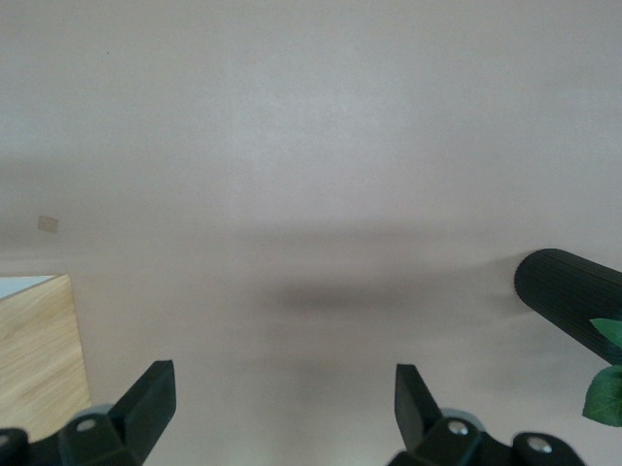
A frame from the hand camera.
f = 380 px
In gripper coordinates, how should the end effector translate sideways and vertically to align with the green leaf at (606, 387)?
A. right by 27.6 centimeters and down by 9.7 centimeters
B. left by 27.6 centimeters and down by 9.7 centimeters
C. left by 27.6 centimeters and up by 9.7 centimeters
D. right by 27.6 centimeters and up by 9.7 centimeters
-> A
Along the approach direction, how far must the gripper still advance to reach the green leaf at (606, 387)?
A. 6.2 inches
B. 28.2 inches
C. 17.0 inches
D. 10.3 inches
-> A
